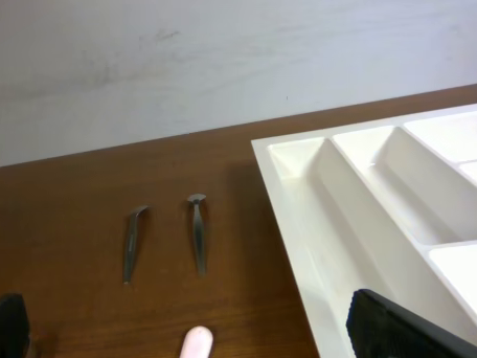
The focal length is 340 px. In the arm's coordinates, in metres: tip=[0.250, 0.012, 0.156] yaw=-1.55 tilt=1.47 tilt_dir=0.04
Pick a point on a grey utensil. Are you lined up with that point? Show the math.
Grey utensil: pixel (195, 199)
Going straight down, the gripper lands: below the picture
Offset right in the picture ≈ -0.023 m
Offset up in the picture ≈ 0.297 m
Picture right, in the arm's axes = (cos(yaw), sin(yaw)) = (cos(-1.55), sin(-1.55)) = (0.021, -1.000)
Picture up, in the arm's axes = (-sin(yaw), cos(yaw)) = (1.000, 0.021)
Move = offset right * picture right + offset up * picture up = -0.023 * (0.021, -1.000) + 0.297 * (1.000, 0.021) = (0.297, 0.029) m
New position = tip + move = (0.250, 0.012) + (0.297, 0.029) = (0.547, 0.041) m
Length of the move = sqrt(0.297^2 + 0.029^2) = 0.298 m
Lined up (within 0.02 m)? 0.298 >= 0.02, so no
